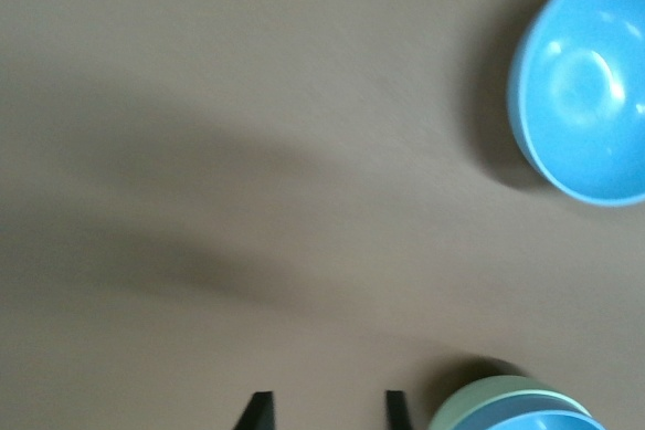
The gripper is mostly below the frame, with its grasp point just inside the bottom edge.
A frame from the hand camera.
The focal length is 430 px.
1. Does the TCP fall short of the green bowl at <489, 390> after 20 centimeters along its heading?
no
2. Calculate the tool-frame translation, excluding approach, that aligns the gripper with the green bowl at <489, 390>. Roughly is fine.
The sideways and vertical offset from the gripper's axis to the green bowl at <489, 390> is 11 centimeters to the right and 5 centimeters down.
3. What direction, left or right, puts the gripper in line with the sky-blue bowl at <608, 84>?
Relative to my fingers, the sky-blue bowl at <608, 84> is on my right.
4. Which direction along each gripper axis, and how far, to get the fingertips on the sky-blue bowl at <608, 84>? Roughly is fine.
The fingertips will meet the sky-blue bowl at <608, 84> after a gripper-frame move of 17 centimeters to the right, 16 centimeters up and 12 centimeters forward.
